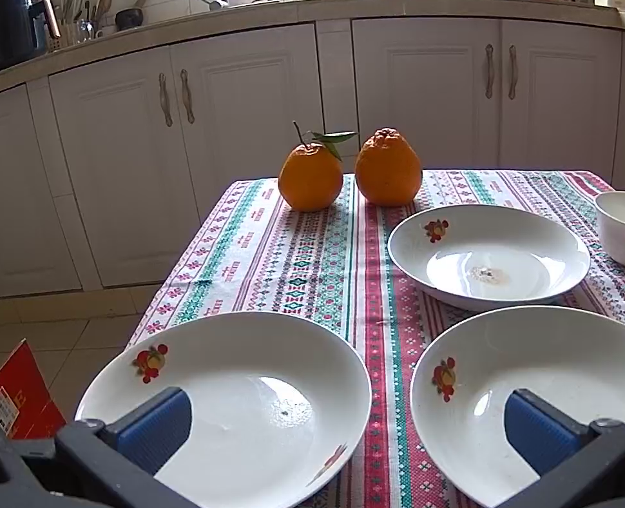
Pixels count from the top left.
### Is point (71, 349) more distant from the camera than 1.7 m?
Nope.

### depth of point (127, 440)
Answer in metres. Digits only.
0.10

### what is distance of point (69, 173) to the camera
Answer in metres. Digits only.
1.26

